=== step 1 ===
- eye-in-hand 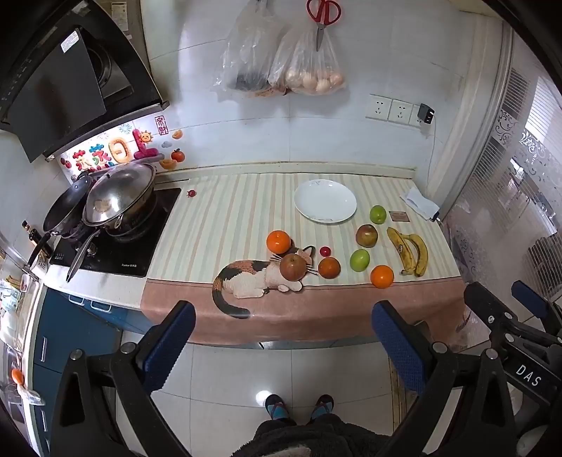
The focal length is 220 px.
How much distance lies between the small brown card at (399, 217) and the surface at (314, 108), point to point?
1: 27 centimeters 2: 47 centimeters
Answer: 2: 47 centimeters
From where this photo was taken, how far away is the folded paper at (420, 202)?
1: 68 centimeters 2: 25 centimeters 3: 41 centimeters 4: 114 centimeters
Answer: 1: 68 centimeters
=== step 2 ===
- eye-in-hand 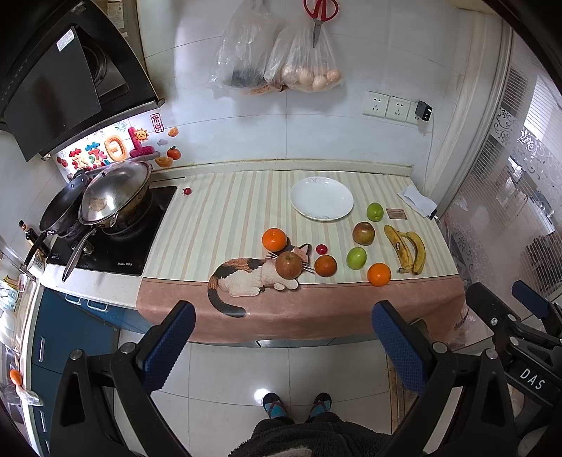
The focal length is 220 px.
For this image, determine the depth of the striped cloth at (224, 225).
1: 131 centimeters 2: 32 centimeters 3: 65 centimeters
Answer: 3: 65 centimeters
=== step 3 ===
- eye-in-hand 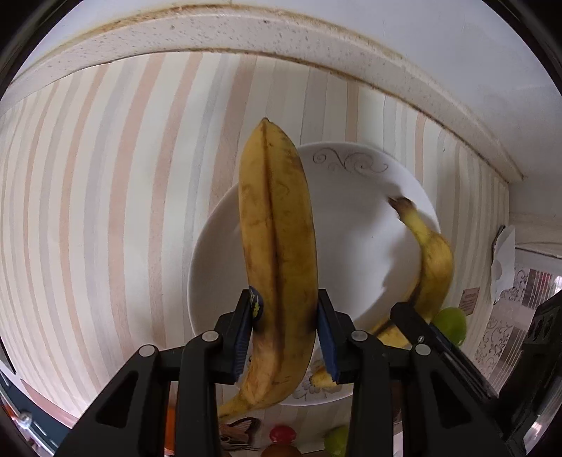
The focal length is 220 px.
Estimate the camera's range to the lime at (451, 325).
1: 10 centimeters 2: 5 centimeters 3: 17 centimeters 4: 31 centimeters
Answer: 3: 17 centimeters
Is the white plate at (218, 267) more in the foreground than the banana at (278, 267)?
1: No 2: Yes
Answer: 1: No
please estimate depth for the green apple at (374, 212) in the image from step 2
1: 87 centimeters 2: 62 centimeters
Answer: 2: 62 centimeters
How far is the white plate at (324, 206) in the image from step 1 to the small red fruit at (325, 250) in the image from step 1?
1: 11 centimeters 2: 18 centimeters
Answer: 2: 18 centimeters
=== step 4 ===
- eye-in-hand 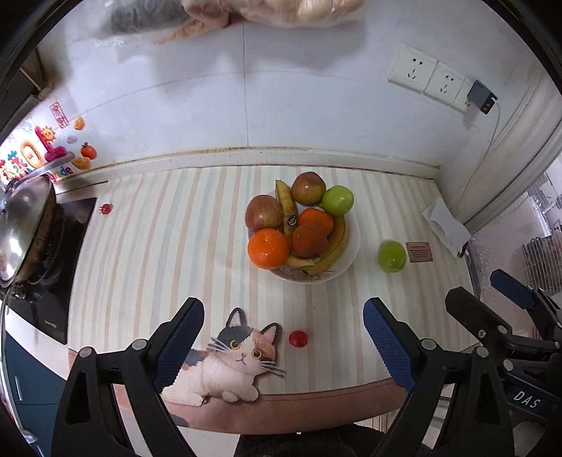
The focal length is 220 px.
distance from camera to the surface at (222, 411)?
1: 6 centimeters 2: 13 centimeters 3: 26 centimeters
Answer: 3: 26 centimeters
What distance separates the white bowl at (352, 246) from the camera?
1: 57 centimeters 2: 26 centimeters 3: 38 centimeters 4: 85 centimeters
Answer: 3: 38 centimeters
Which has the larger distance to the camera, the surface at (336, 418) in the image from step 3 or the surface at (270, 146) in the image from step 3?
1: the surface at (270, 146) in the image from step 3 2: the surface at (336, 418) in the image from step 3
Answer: 2: the surface at (336, 418) in the image from step 3
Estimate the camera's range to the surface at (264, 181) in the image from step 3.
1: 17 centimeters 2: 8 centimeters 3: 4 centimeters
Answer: 2: 8 centimeters
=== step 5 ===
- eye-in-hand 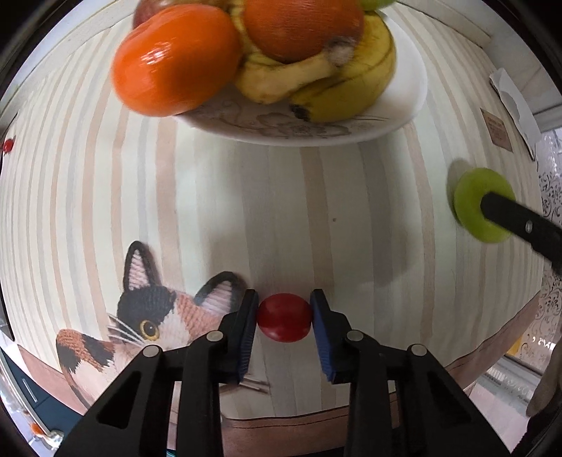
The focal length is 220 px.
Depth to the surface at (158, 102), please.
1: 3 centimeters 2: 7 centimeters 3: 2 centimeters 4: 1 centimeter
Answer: 2: 7 centimeters
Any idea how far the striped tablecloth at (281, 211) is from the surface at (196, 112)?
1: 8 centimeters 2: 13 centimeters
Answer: 1: 8 centimeters
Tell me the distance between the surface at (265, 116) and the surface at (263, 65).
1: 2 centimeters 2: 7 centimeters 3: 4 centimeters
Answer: 3: 4 centimeters
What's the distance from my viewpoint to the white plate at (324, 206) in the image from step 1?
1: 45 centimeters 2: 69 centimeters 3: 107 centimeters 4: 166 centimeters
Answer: 2: 69 centimeters
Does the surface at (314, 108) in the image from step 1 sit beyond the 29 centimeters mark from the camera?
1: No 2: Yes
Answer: 2: Yes
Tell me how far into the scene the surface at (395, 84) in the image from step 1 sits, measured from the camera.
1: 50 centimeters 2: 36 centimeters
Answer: 1: 50 centimeters
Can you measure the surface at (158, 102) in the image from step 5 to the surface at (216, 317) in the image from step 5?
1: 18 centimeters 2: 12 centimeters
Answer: 2: 12 centimeters
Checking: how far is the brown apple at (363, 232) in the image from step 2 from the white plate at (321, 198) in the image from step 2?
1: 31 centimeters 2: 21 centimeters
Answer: 2: 21 centimeters
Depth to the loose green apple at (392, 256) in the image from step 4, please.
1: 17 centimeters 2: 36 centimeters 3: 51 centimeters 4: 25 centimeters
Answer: 2: 36 centimeters
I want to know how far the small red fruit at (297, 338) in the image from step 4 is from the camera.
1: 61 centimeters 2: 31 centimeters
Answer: 2: 31 centimeters
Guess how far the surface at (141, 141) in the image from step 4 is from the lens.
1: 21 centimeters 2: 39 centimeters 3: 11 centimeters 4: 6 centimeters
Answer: 2: 39 centimeters
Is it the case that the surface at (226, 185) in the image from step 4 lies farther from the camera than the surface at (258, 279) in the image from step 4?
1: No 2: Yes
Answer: 2: Yes
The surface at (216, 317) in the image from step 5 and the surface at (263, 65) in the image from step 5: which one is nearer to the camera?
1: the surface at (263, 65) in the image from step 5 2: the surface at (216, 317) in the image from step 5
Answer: 1: the surface at (263, 65) in the image from step 5
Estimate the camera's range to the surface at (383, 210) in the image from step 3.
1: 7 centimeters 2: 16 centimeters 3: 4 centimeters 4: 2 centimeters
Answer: 2: 16 centimeters
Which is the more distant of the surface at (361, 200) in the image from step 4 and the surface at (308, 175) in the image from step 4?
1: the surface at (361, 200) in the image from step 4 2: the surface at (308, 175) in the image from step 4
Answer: 1: the surface at (361, 200) in the image from step 4
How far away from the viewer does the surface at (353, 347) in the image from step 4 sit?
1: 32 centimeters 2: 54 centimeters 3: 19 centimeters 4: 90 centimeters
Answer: 1: 32 centimeters
